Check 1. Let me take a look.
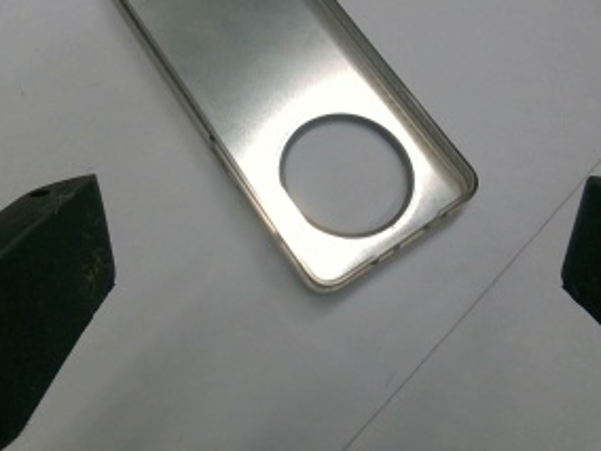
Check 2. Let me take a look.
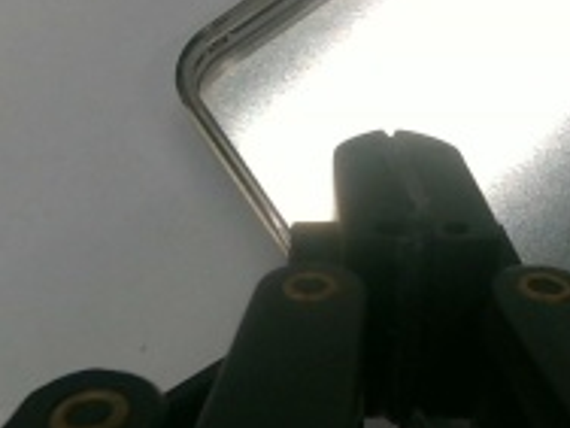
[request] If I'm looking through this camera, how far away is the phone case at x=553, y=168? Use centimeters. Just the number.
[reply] 10.9
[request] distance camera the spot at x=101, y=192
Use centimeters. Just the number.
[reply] 11.7
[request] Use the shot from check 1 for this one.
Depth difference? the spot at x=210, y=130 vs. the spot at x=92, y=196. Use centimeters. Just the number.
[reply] 8.8
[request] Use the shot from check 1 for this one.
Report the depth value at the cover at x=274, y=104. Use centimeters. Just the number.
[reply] 18.6
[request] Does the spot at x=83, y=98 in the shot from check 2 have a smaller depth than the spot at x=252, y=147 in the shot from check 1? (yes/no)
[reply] yes
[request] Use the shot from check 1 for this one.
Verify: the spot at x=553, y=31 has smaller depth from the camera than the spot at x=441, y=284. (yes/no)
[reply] no
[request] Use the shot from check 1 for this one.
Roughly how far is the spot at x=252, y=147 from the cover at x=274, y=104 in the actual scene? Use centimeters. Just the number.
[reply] 2.1
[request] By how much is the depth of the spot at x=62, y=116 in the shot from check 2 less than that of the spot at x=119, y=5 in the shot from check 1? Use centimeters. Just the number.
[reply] 7.1
